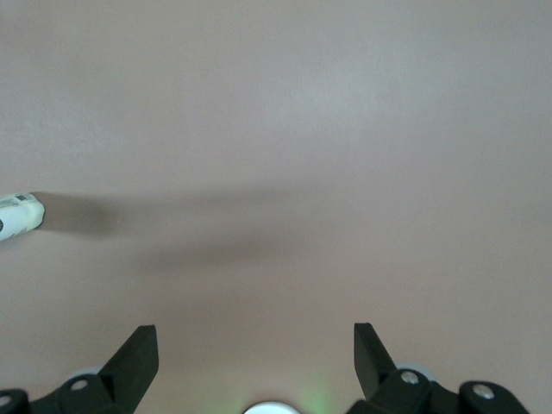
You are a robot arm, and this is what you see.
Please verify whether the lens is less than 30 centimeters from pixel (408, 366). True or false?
false

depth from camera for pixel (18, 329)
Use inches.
27 inches

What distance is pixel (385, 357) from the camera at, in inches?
5 inches

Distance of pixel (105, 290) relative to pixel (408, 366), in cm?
63 centimeters

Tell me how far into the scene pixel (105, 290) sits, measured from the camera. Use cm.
66 centimeters

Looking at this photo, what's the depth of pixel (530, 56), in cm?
55 centimeters

